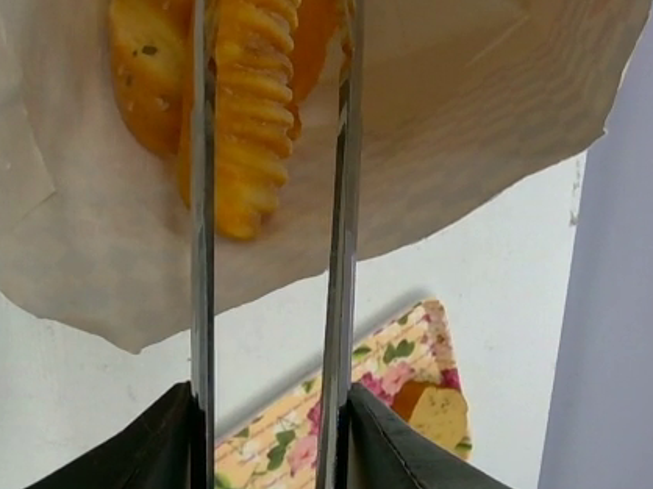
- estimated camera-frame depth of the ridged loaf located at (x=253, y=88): 238mm
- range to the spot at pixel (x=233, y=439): 456mm
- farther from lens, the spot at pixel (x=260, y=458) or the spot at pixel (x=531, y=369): the spot at pixel (x=531, y=369)
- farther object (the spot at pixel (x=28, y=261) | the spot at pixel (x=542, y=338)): the spot at pixel (x=542, y=338)
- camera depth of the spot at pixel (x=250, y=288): 230mm
